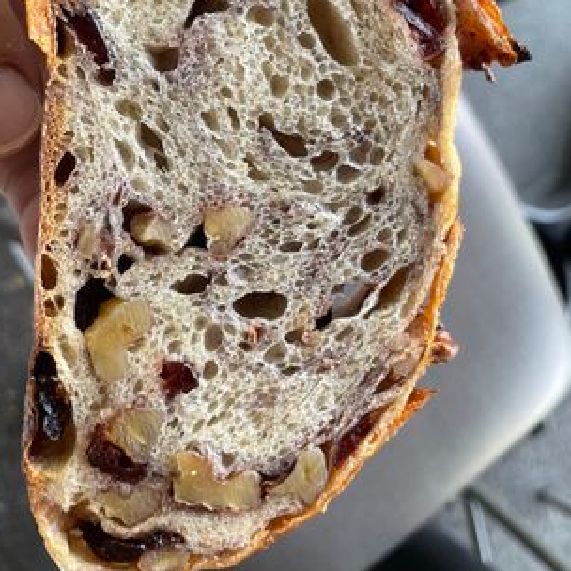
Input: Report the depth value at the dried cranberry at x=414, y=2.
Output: Close to 31.5 cm.
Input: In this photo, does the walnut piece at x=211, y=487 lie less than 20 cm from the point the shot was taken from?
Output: No
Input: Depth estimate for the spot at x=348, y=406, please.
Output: Depth: 32.1 cm.
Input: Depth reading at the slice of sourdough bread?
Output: Looks like 31.1 cm.
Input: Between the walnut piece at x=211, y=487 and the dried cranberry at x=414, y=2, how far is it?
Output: Somewhere around 10.0 cm.
